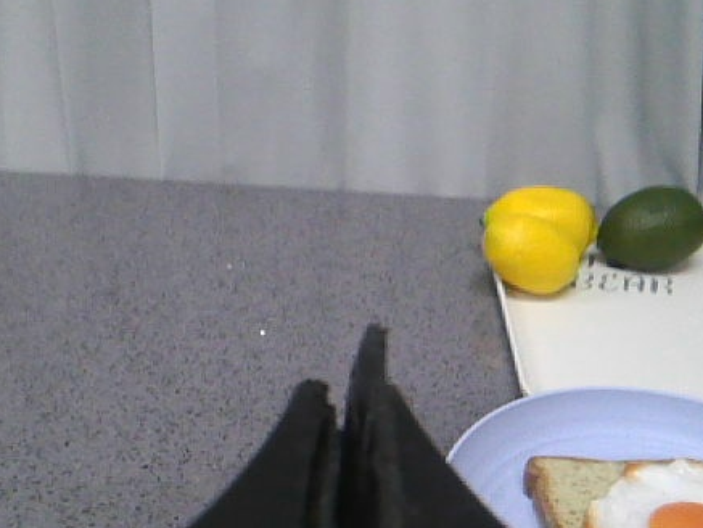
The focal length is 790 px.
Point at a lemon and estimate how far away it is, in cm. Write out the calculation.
Pixel: (531, 255)
Edges: (485, 231), (572, 274)
Span in pixels = sqrt((572 - 485)**2 + (274 - 231)**2) = 97 px
Real span ~ 7.1 cm
Depth = focal length * real span / span in pixels = 790 * 7.1 / 97 = 57.8 cm
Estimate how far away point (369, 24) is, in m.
0.724
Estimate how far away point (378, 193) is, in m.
0.786
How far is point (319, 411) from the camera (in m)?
0.111
